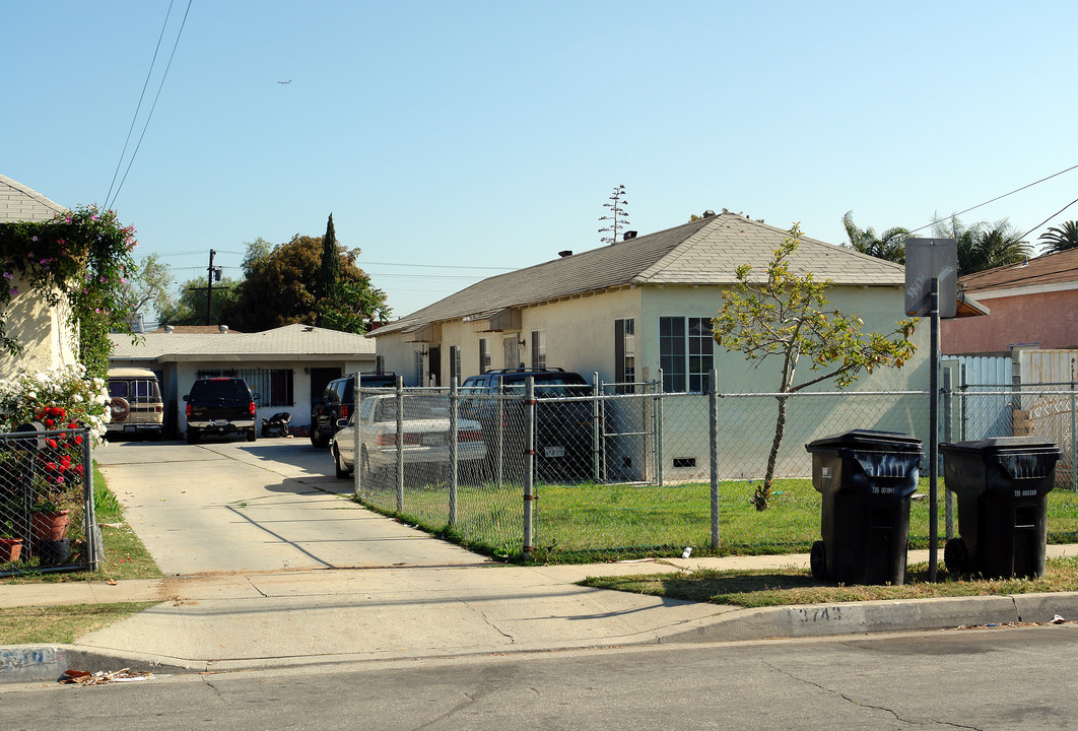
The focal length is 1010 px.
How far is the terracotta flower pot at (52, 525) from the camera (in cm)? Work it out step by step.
Edges: (30, 521), (69, 521)
Real span ≈ 36.4 cm
Apparent span = 69 - 30 = 39 px
Distance from the camera = focal length · real span / apparent span = 1010 · 36.4 / 39 = 942.7 cm
